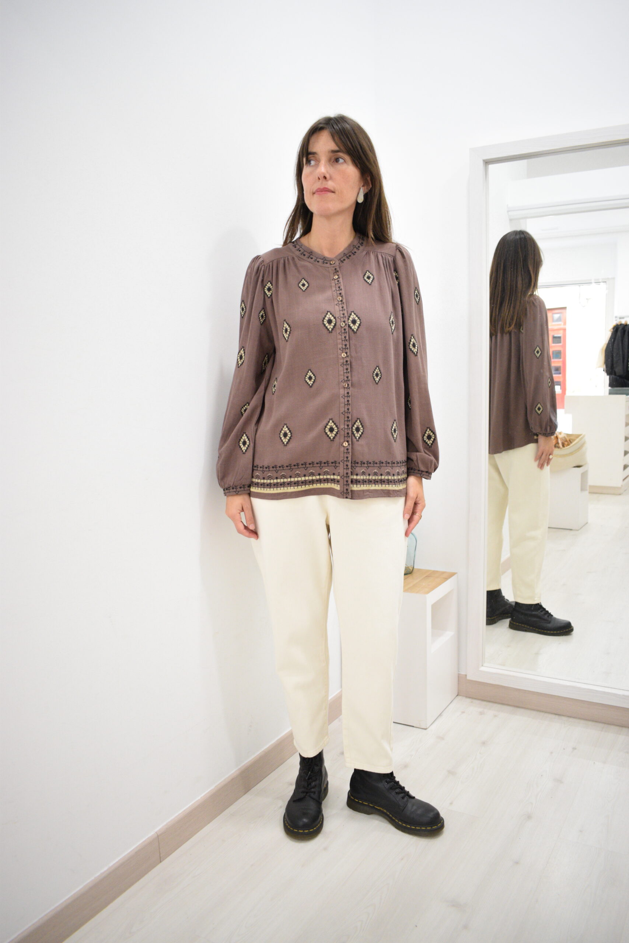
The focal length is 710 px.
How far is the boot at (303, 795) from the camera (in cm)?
181.8
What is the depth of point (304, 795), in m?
1.766
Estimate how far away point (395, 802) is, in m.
1.732
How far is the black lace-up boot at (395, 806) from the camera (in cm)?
178.4
